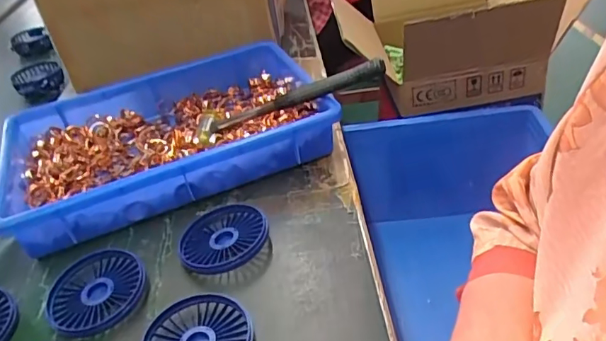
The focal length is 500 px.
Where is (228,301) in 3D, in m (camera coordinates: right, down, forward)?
(-0.062, 0.110, 0.420)

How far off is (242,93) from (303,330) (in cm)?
40.5

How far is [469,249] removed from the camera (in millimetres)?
950

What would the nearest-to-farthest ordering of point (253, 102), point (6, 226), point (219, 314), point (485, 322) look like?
point (485, 322), point (219, 314), point (6, 226), point (253, 102)

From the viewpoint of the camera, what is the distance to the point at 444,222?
3.236 feet

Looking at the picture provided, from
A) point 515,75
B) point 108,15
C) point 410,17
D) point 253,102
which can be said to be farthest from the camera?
point 410,17

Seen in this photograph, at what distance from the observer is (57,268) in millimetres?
492

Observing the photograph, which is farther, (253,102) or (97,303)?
(253,102)

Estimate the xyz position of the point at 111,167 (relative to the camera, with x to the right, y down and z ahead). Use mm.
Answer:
(-231, -4, 604)

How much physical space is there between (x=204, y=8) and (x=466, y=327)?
0.626 meters

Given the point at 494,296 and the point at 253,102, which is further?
the point at 253,102

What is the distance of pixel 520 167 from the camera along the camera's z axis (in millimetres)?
348

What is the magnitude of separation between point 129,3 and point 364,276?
0.553 m

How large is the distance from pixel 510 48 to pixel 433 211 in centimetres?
33.4

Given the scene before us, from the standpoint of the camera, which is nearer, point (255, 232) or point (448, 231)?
point (255, 232)

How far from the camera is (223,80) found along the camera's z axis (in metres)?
0.723

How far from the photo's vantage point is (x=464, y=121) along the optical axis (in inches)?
34.99

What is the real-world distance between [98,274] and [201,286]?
98 mm

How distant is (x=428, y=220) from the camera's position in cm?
99.0

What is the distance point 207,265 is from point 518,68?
29.01 inches

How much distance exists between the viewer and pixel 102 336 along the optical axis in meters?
0.422

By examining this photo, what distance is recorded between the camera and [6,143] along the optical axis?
0.606 meters

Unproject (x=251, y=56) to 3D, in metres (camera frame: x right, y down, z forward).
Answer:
(-0.071, -0.158, 0.696)
